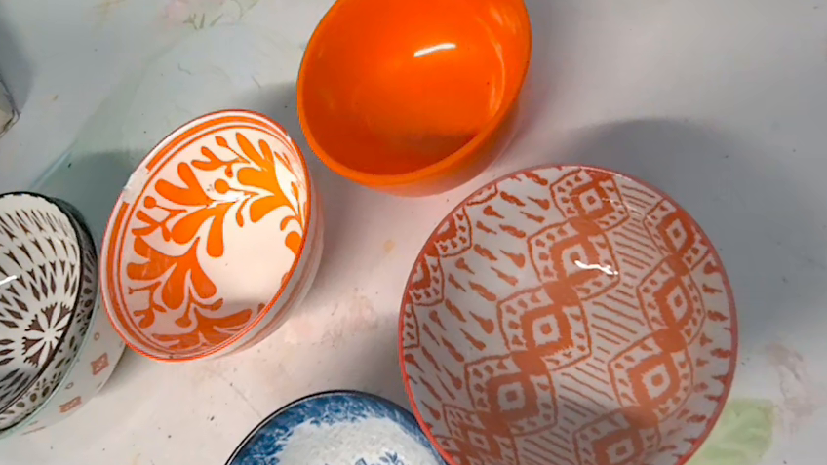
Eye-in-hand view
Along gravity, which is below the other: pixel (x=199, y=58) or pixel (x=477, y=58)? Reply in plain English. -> Pixel (x=199, y=58) is lower.
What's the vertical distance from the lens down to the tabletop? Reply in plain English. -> It's 28.7 centimeters up.
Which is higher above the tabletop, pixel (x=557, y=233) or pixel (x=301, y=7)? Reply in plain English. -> It's pixel (x=557, y=233).
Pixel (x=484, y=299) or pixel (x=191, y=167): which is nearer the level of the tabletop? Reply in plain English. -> It's pixel (x=484, y=299).
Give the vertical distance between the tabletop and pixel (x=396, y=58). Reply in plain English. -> Its height is 2.7 centimeters.
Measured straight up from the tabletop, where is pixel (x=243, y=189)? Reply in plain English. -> It's 2.9 centimeters up.
